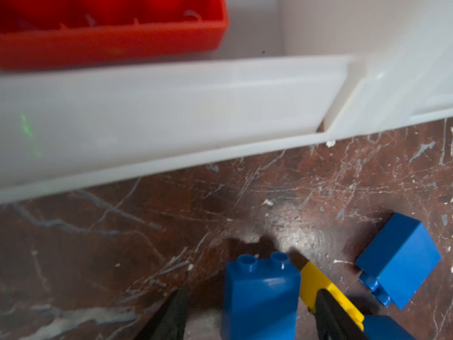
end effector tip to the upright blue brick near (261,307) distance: 6 mm
